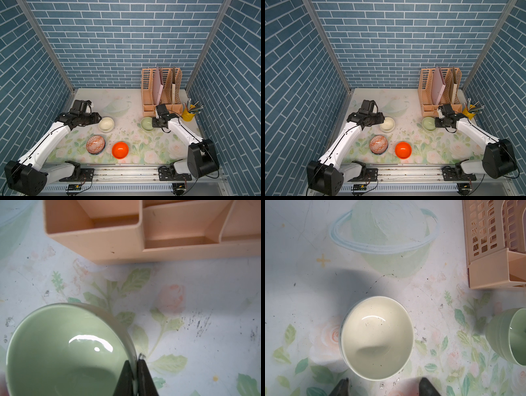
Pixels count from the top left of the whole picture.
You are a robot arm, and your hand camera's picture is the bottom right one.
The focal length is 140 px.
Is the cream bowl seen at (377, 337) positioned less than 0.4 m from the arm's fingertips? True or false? True
